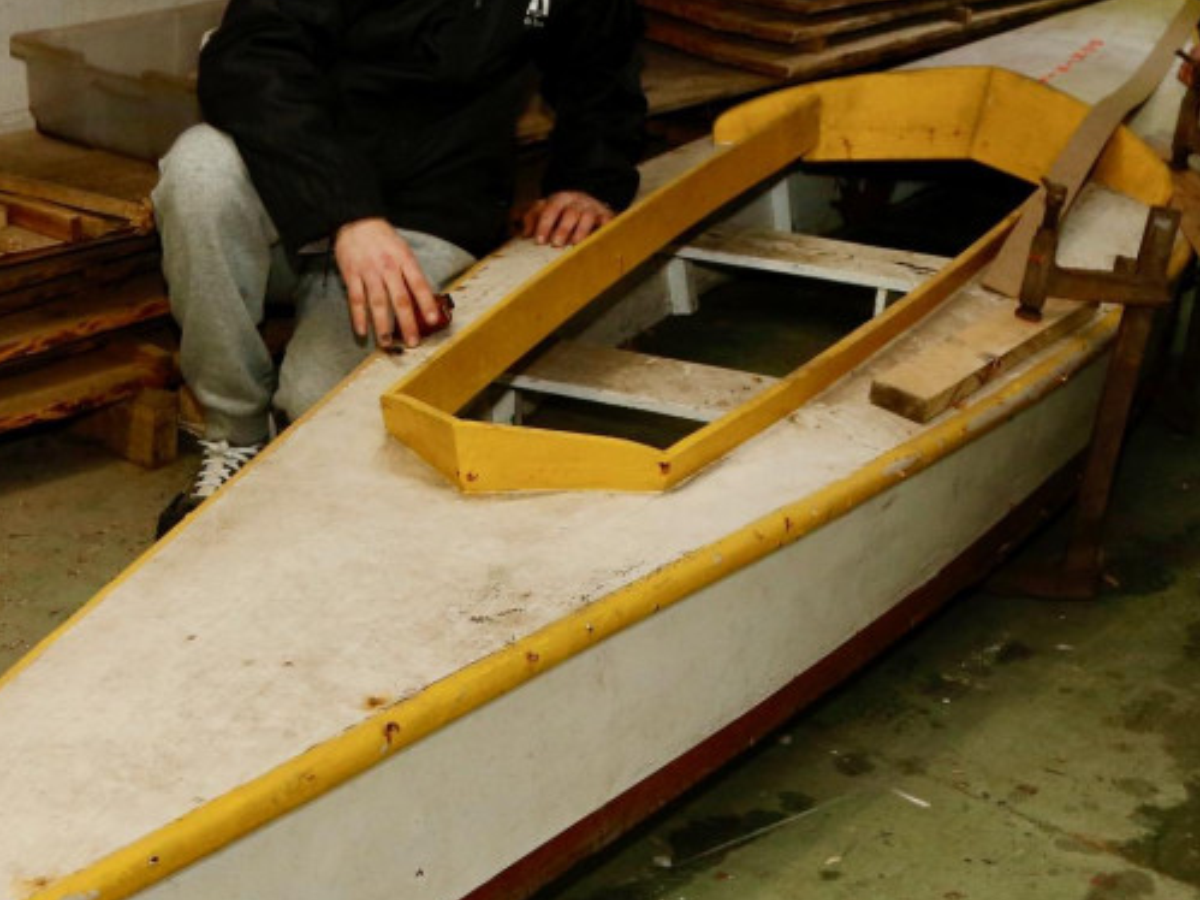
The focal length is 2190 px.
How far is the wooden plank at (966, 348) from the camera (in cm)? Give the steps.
Edges: (893, 414), (1069, 302)
Real span ≈ 33.8 cm
Span in pixels = √((1069 - 893)² + (414 - 302)²) = 209 px
Distance = focal length × real span / span in pixels = 2190 × 33.8 / 209 = 354.2 cm
